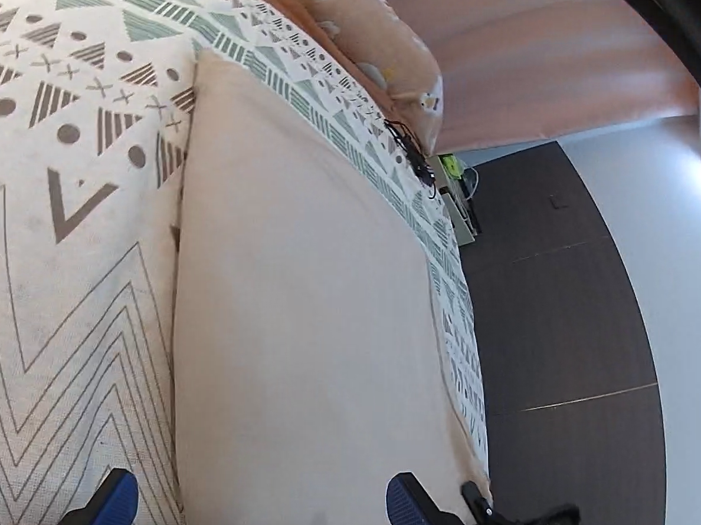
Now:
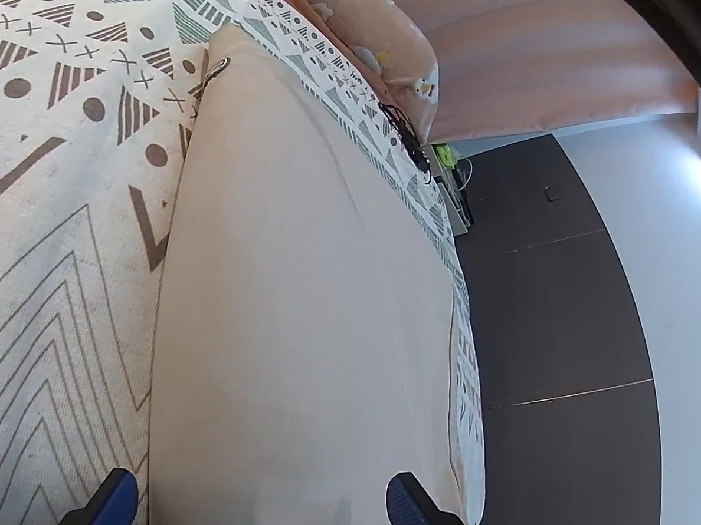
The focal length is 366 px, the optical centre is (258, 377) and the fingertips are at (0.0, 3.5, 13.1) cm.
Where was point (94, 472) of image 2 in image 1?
[149, 456]
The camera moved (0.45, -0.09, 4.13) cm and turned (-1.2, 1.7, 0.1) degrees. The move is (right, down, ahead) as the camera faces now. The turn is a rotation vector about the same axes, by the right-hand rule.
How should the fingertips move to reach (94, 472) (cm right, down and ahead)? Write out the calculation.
Same point in image 1: (149, 456)
Lens distortion: too large to triangulate
Depth ≈ 12.2 cm
Right of the camera ≈ -6.1 cm
Down from the camera ≈ 3.5 cm
Offset = (right, down, depth) - fingertips = (-6.1, 3.5, 12.2) - (0.0, 3.5, 13.1) = (-6.1, 0.0, -0.9) cm
Between the fingers? no
